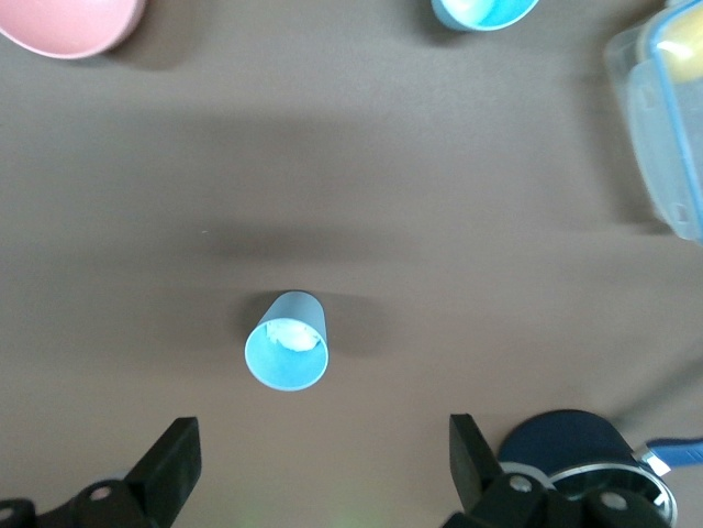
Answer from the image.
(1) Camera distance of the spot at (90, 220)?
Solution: Approx. 42.6 centimetres
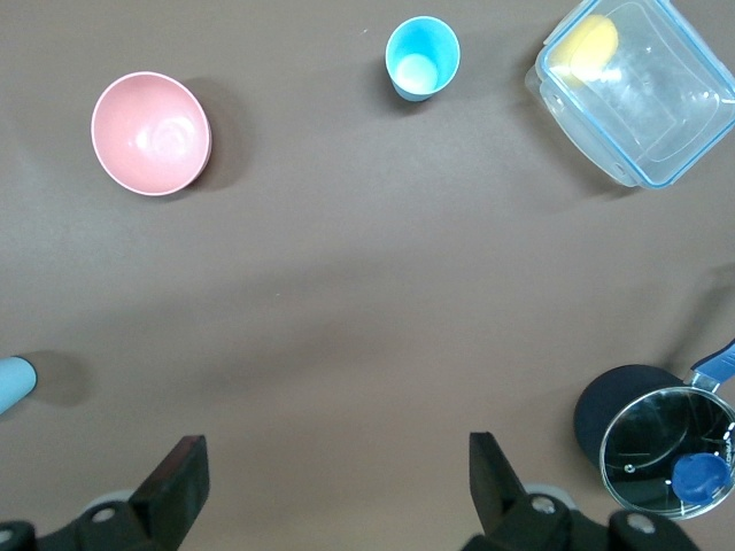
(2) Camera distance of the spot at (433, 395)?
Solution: Approx. 59.6 centimetres
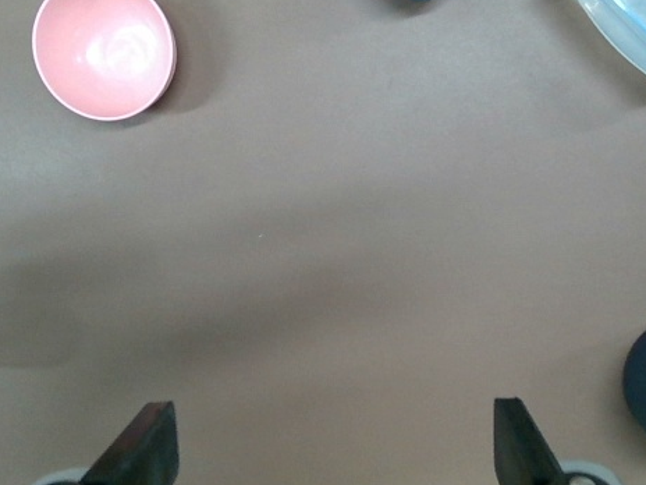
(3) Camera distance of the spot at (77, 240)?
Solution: Approx. 61.8 centimetres
